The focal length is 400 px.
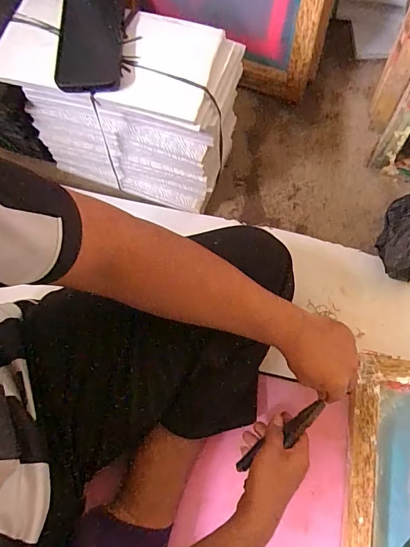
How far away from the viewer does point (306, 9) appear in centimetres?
61.5

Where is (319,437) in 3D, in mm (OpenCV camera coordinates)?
(180, 251, 587)

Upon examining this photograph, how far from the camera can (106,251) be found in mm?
391

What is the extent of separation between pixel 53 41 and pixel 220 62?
222 millimetres

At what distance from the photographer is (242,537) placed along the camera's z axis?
0.405 metres

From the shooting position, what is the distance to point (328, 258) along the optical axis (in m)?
0.654

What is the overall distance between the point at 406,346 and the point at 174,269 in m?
0.424

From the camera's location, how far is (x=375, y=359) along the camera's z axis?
571mm

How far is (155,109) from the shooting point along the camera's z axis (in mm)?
518

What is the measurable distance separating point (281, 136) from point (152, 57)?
0.300 metres

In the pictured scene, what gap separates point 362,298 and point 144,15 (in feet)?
1.745

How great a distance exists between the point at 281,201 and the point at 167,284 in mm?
371

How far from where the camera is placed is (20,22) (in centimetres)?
56.3

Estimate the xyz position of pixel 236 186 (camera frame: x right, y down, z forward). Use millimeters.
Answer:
(67, -162, 734)

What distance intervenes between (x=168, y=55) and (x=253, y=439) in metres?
0.540

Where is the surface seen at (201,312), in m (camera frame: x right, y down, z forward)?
(0.001, 0.044, 0.451)

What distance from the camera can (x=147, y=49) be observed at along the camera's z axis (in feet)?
1.772

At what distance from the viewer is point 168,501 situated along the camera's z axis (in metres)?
0.539
